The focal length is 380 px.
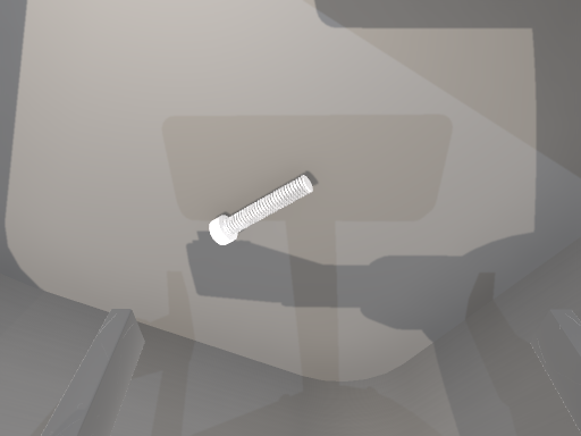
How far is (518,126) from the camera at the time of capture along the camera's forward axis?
0.11m

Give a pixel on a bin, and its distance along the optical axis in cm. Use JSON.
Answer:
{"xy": [327, 277], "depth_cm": 14.7}

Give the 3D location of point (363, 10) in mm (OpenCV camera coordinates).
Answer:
(17, -49, 90)

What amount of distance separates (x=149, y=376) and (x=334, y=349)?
8.0 centimetres

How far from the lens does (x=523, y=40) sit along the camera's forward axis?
9.3 cm

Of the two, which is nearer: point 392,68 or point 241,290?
point 392,68

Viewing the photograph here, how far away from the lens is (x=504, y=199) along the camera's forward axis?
0.12m

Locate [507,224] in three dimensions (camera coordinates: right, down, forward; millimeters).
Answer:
(73, 2, 128)

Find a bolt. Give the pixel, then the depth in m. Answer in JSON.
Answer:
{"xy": [259, 210], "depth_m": 0.119}

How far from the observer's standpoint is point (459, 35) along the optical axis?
0.09 meters

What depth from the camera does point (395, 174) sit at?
11.8 centimetres

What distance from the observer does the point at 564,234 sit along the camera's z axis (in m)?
0.13

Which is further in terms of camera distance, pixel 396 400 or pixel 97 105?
pixel 396 400

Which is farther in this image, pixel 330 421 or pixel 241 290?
pixel 330 421

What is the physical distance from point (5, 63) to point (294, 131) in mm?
79

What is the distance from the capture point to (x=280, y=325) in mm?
167

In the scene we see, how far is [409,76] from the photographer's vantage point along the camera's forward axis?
9.9cm

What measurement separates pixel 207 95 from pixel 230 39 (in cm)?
1.7

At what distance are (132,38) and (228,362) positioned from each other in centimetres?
13.9
